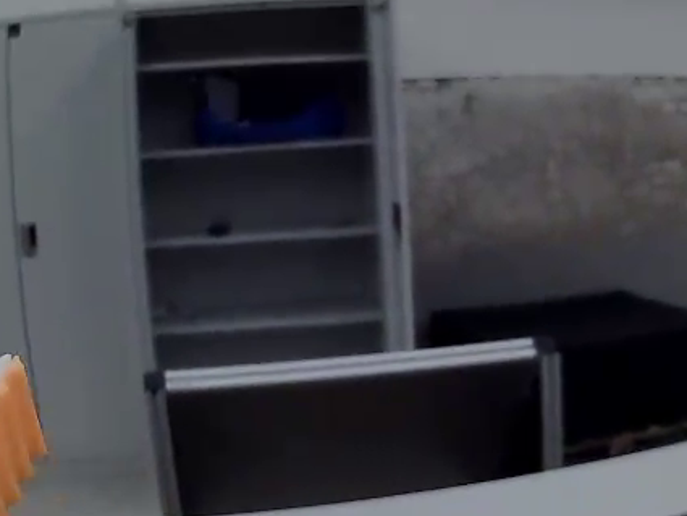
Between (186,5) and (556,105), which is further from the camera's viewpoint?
(556,105)

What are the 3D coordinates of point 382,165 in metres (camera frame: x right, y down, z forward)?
(0.148, -0.353, 3.415)

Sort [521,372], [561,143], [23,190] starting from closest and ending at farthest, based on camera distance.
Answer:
[521,372] < [23,190] < [561,143]

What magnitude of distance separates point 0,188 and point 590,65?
2749 mm

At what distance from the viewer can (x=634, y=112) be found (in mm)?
4121

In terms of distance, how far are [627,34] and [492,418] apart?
9.763 ft

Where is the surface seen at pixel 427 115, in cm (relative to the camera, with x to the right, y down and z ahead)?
(37.9, -64.4, 399.8)

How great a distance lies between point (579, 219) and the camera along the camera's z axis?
4.140 meters

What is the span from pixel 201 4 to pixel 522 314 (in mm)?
1899

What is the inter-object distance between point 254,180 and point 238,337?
0.661 m

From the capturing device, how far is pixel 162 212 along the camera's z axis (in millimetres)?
3710

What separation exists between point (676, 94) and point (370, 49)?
1.685 m

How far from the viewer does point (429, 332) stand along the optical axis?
4025 mm

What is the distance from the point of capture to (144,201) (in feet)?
12.160

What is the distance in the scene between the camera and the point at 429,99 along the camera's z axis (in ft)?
13.091

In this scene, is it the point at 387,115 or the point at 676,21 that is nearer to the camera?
the point at 387,115

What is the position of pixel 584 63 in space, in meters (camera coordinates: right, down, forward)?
(1.148, -0.927, 4.063)

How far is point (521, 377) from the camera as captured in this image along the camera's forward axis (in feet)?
5.604

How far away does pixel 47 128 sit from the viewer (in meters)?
3.318

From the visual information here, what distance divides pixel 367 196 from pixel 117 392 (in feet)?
4.419

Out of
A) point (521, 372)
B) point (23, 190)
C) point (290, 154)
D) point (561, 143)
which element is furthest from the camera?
point (561, 143)

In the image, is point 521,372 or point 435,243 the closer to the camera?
point 521,372

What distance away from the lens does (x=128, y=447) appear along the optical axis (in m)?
3.472
